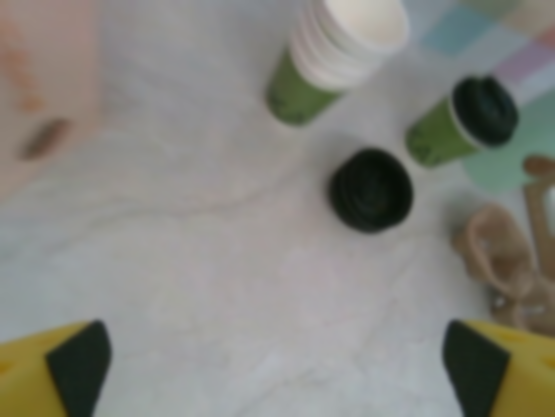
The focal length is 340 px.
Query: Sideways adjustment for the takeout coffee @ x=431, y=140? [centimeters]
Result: 19.6cm right
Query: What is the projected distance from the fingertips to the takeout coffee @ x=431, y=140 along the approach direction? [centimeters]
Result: about 34.5cm
